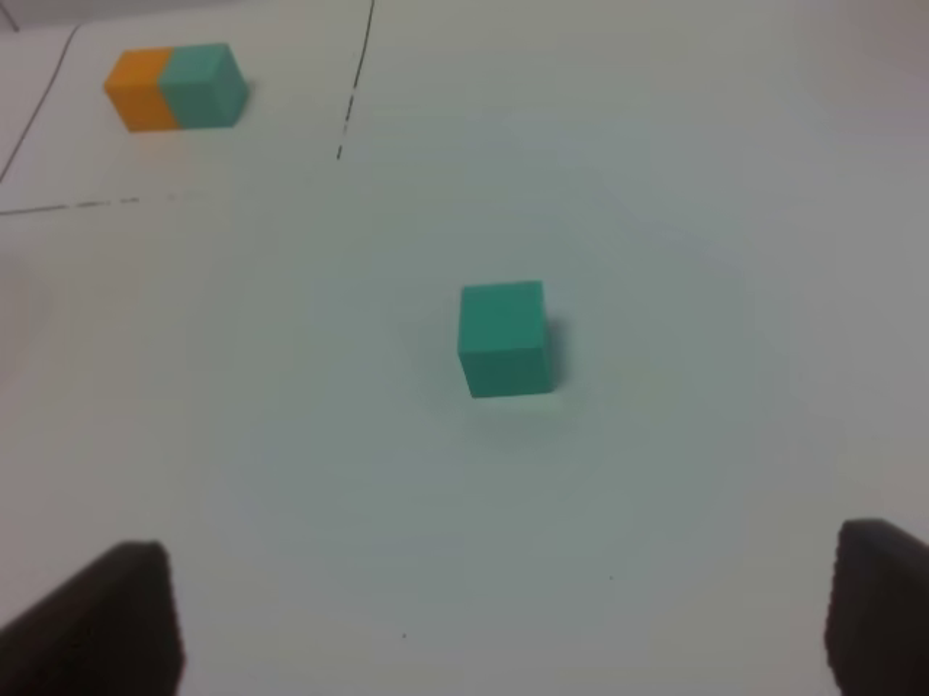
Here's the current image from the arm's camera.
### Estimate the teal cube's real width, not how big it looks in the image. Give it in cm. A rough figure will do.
4 cm

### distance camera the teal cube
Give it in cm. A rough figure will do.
40 cm

